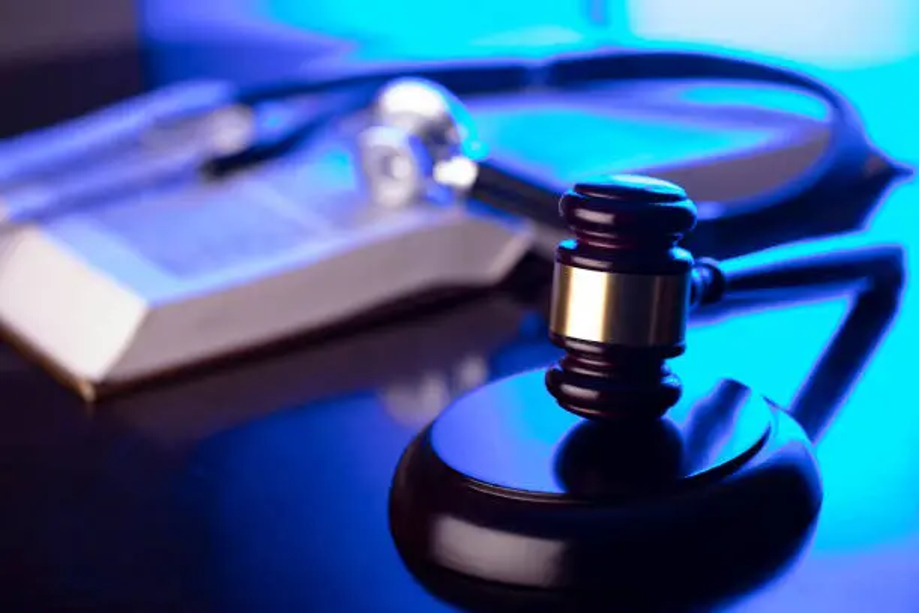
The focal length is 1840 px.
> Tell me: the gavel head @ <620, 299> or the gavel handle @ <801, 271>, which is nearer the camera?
The gavel head
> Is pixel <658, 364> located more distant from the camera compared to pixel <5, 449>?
Nope
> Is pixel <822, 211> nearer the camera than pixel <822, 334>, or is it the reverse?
Pixel <822, 334>
